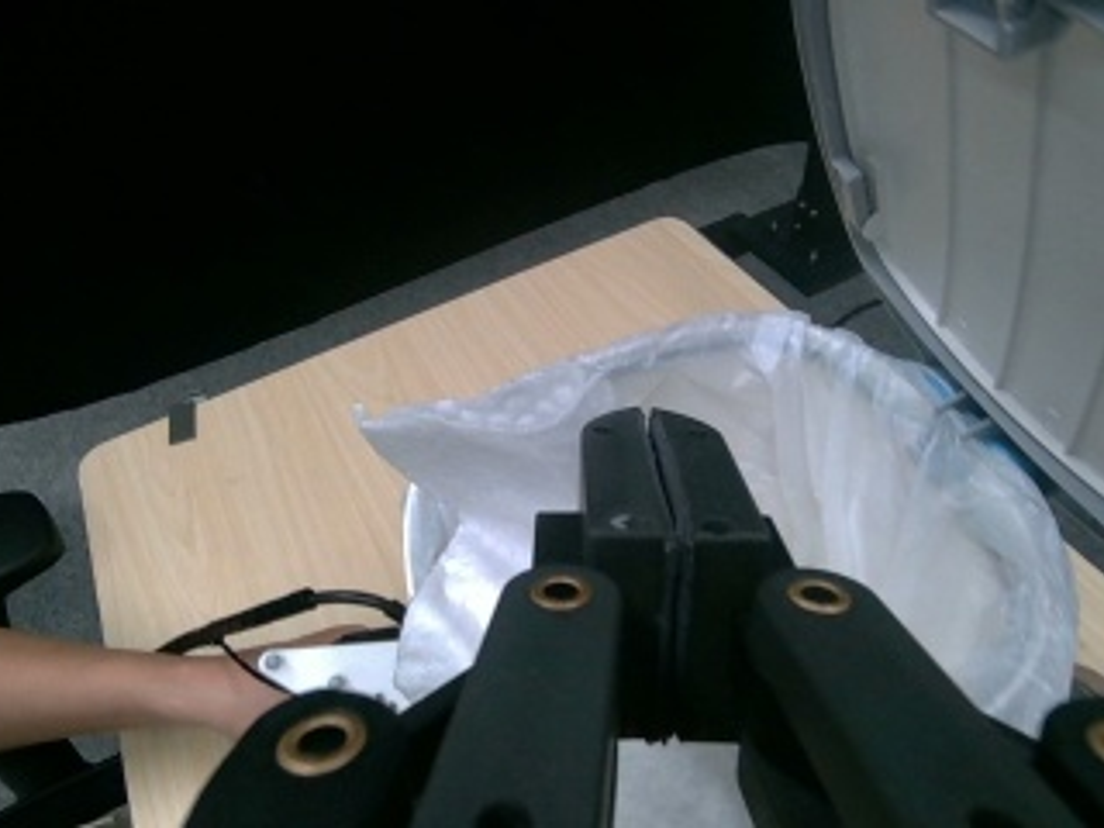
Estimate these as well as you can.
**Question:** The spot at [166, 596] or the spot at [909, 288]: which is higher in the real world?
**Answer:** The spot at [909, 288].

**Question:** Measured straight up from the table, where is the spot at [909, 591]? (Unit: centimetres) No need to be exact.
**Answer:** Around 19 centimetres.

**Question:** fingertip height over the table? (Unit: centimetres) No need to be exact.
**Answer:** Around 38 centimetres.

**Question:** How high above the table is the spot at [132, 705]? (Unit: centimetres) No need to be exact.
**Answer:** Around 8 centimetres.

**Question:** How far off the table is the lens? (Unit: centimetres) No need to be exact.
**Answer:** Around 47 centimetres.

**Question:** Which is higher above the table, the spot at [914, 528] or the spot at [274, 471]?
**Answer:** The spot at [914, 528].

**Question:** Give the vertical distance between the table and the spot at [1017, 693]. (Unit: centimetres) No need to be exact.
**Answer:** Around 24 centimetres.

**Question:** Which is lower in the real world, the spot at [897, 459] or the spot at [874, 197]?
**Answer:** The spot at [897, 459].

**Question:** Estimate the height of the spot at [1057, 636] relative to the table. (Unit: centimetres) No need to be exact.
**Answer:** Around 24 centimetres.

